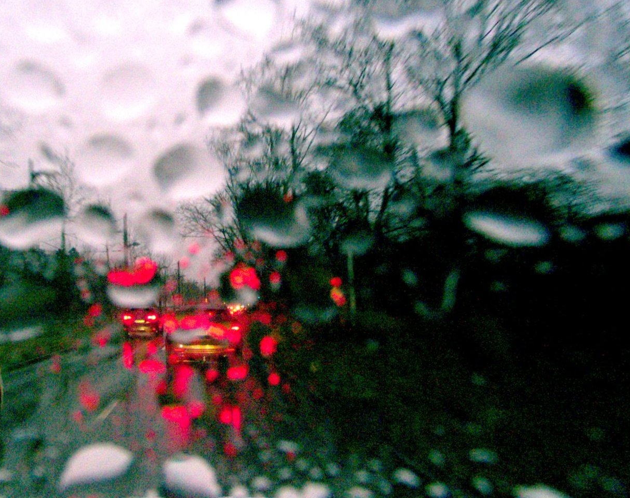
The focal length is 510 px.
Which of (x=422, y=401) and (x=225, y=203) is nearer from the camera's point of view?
(x=422, y=401)

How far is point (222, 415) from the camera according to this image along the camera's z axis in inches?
420

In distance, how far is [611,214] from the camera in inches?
464

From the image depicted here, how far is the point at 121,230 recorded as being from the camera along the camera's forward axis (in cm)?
3068

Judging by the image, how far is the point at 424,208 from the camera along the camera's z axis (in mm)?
13949

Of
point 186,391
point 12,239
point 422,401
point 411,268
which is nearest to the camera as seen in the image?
point 422,401

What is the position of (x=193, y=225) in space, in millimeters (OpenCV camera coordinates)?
(-8101, -1653, 33088)

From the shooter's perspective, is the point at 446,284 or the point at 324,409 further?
the point at 446,284

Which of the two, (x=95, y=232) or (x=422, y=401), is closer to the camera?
(x=422, y=401)

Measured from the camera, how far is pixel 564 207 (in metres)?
12.8

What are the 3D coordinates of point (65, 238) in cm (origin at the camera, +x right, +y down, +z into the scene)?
(-1083, -60, 2048)

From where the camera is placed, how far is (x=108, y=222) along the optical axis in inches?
1210

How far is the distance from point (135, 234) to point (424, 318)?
107 ft

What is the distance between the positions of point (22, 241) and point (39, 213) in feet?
70.5

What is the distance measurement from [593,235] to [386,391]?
584 centimetres

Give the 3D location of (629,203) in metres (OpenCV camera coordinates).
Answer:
(5.66, -0.75, 11.53)

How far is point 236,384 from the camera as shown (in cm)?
1087

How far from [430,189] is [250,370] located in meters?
6.08

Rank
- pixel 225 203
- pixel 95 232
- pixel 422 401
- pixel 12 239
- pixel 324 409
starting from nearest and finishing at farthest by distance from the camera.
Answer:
pixel 422 401 < pixel 324 409 < pixel 95 232 < pixel 225 203 < pixel 12 239

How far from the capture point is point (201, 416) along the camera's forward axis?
34.7 feet

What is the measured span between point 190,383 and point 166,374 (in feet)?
1.87

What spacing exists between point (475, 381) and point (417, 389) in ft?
3.18

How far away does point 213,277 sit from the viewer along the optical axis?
11.2 m
